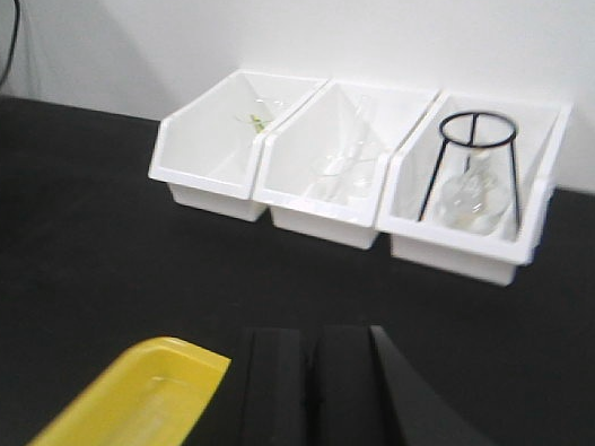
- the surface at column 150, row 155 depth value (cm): 89.5
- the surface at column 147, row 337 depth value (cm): 57.9
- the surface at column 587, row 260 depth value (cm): 60.5
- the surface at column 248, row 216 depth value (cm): 71.5
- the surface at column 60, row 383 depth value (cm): 54.1
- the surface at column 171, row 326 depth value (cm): 58.5
